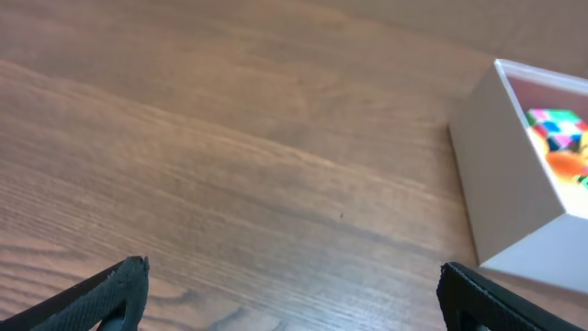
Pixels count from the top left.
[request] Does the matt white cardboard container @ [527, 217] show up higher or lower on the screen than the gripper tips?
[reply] higher
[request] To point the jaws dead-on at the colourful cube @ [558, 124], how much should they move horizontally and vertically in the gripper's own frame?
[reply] right by 10.8 in, down by 1.0 in
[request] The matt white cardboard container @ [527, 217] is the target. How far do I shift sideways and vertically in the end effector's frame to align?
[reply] right by 6.7 in, down by 2.2 in
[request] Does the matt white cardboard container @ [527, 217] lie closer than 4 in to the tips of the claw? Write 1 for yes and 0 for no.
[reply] 0
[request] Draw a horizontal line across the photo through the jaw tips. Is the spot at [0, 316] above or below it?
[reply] below
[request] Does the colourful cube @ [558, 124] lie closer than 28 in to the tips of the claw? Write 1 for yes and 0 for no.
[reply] 1
